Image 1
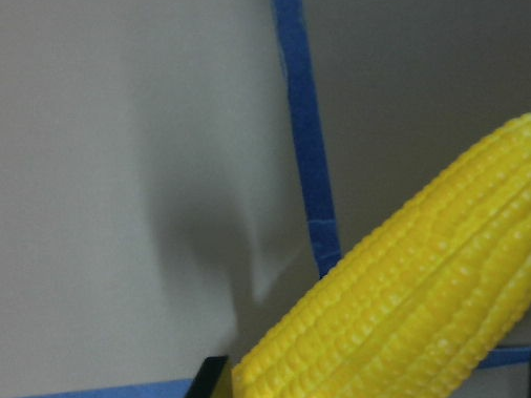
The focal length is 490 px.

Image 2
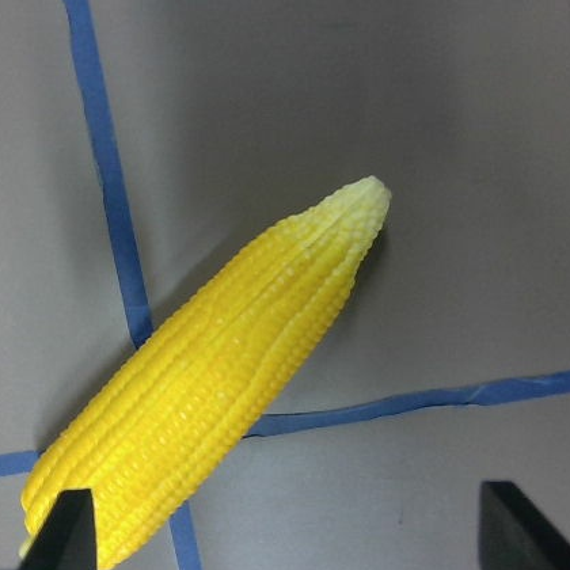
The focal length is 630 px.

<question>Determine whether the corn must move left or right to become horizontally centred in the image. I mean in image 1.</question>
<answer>Left</answer>
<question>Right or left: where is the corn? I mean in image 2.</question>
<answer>Left</answer>
